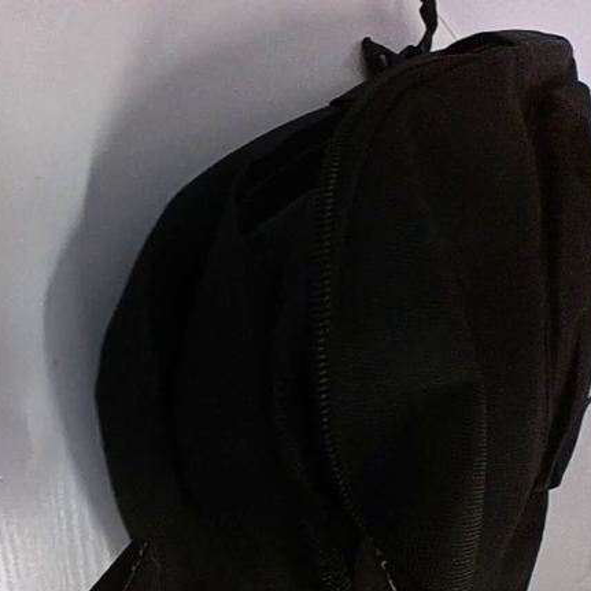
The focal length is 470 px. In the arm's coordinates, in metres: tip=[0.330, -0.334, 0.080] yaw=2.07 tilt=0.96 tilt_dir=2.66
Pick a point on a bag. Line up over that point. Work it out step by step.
Bag: at (350, 350)
Spot straight below the gripper: (147, 508)
Gap right in the picture ≈ 0.017 m
Gap up in the picture ≈ 0.045 m
Picture right, in the arm's axes = (cos(yaw), sin(yaw)) = (cos(2.07), sin(2.07)) = (-0.479, 0.878)
Picture up, in the arm's axes = (-sin(yaw), cos(yaw)) = (-0.878, -0.479)
Move = gap right × picture right + gap up × picture up = 0.017 × (-0.479, 0.878) + 0.045 × (-0.878, -0.479) = (-0.048, -0.007) m
Goal = tip + move = (0.330, -0.334) + (-0.048, -0.007) = (0.282, -0.341) m
Distance to move = √((-0.048)² + (-0.007)²) = 0.049 m
Already lined up (within 0.02 m)? 0.049 ≥ 0.02, so no
